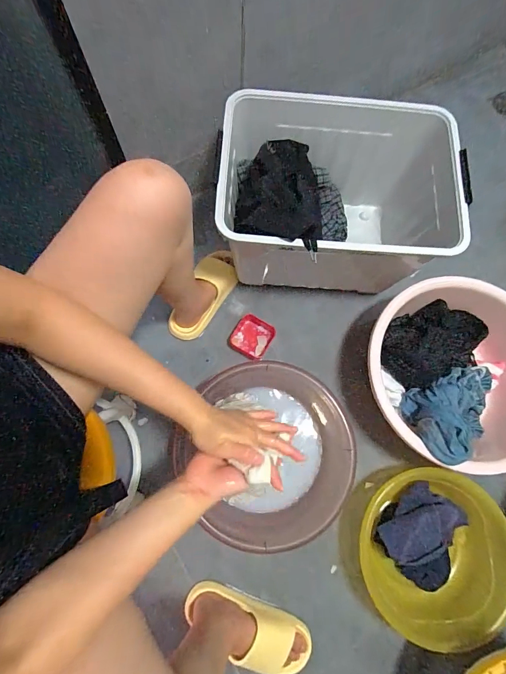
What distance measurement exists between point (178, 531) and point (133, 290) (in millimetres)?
302

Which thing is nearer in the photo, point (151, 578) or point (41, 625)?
point (41, 625)

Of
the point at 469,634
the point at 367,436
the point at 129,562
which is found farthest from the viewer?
the point at 367,436

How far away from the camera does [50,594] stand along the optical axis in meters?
0.33

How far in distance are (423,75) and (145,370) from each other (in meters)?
1.26

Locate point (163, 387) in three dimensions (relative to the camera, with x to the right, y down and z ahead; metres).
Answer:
(-0.111, 0.062, 0.423)

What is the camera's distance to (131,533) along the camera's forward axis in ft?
1.25

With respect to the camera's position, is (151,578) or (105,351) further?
(151,578)

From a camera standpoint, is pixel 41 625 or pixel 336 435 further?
pixel 336 435

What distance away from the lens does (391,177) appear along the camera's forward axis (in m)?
0.81

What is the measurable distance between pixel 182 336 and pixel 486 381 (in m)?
0.70

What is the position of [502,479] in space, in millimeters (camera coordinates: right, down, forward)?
(616, 352, 843)

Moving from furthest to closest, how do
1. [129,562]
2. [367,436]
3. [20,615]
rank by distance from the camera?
[367,436] → [129,562] → [20,615]

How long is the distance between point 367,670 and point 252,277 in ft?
2.83

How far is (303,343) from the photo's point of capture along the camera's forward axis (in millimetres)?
877

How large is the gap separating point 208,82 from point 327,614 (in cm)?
106.8

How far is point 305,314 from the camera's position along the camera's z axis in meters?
0.86

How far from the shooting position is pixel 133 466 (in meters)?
0.68

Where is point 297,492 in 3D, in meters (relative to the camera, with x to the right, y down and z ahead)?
(0.095, 0.334, 0.729)

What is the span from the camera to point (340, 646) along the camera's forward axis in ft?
2.26

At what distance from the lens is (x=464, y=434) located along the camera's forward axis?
0.63 meters

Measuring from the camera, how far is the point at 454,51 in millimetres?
992

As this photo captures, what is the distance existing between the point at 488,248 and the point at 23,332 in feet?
4.05
